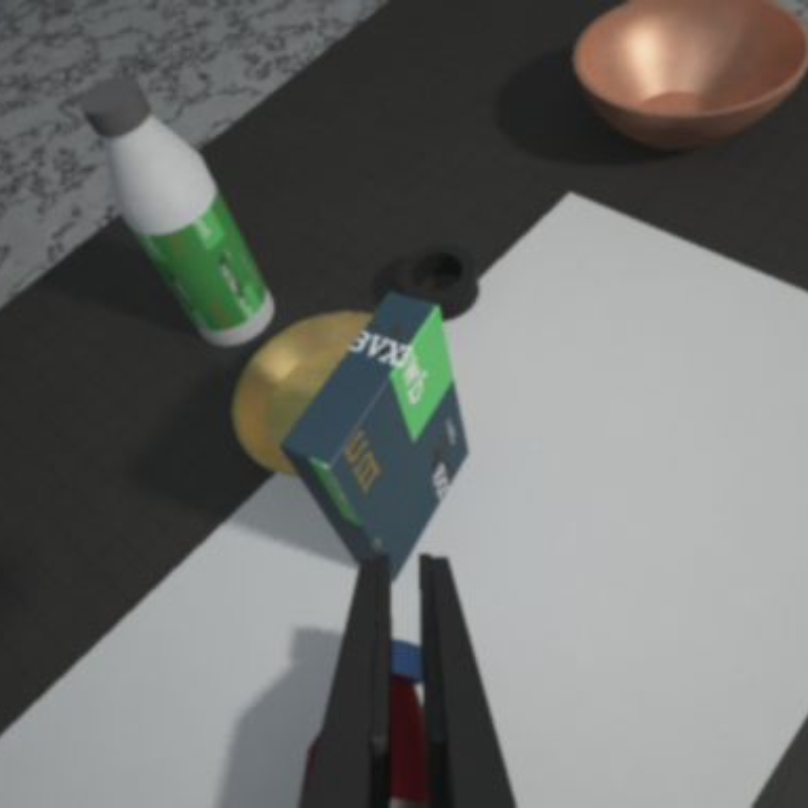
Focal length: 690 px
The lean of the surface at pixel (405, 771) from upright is 52°.
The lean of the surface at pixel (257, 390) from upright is 32°.
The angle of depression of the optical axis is 55°.
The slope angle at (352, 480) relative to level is 90°.
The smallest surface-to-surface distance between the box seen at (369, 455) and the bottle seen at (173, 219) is 14.4 cm.
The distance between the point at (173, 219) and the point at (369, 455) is 18.6 cm.
